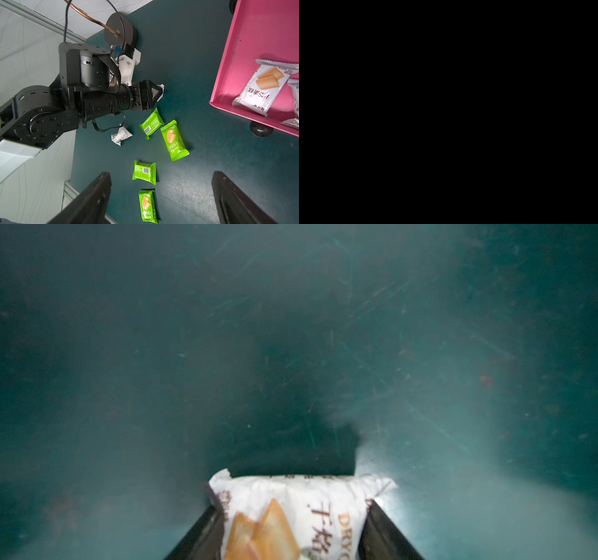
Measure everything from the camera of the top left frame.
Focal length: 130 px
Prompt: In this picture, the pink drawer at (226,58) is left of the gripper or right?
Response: right

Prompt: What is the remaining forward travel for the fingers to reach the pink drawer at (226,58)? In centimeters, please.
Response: 16.8

